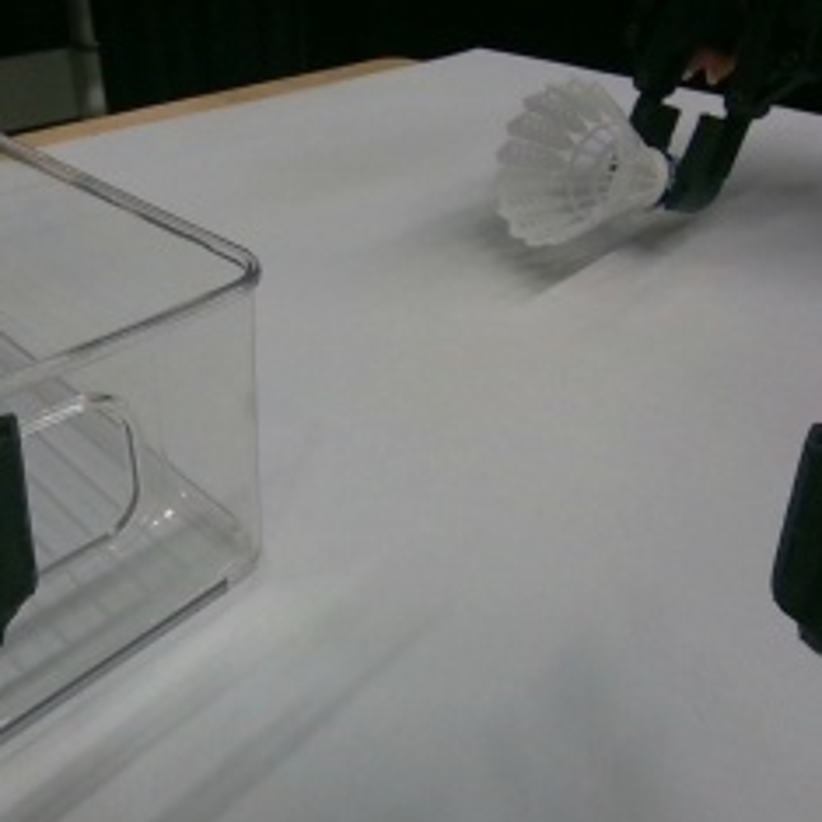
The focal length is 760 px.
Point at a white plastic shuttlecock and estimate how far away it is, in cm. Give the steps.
Pixel: (582, 176)
Opposite edges: (497, 185), (635, 134)
Size in pixels = sqrt((635 - 497)^2 + (185 - 134)^2) = 147 px
Physical size ≈ 5.7 cm
Depth = focal length * physical size / size in pixels = 760 * 5.7 / 147 = 29.5 cm
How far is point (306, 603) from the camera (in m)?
0.18
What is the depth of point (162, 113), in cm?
55.1
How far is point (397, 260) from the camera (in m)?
0.33
